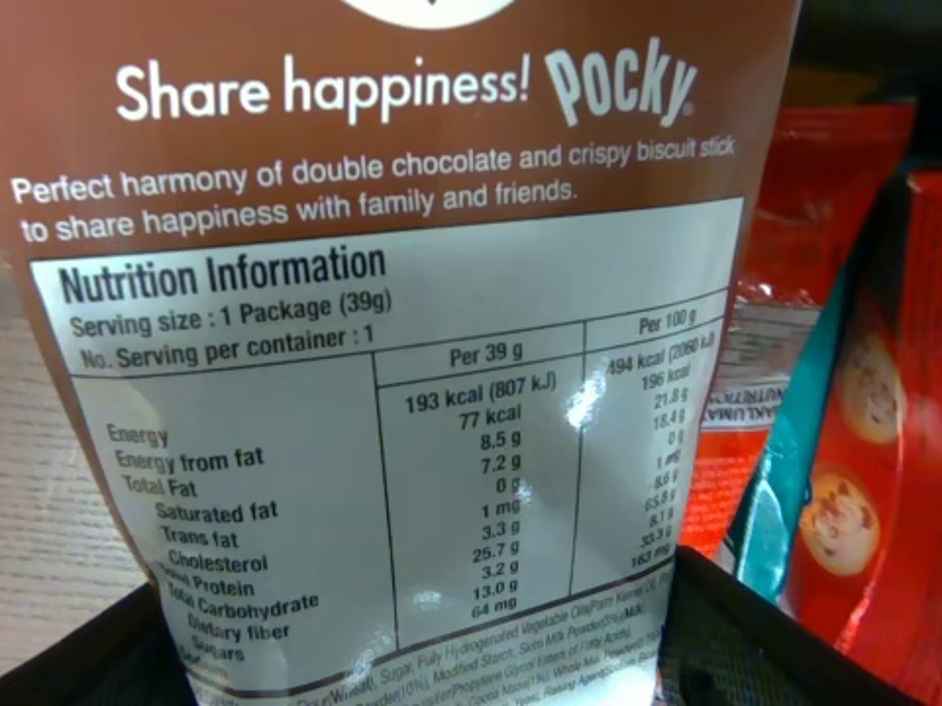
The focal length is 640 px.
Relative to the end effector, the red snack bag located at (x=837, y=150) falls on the right.
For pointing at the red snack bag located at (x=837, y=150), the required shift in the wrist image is up.
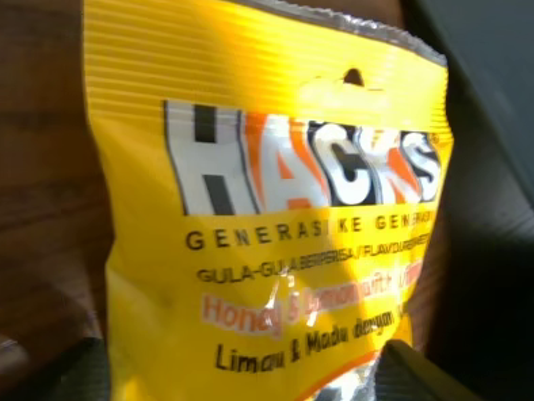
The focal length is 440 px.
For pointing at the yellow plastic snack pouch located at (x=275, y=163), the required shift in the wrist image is up.
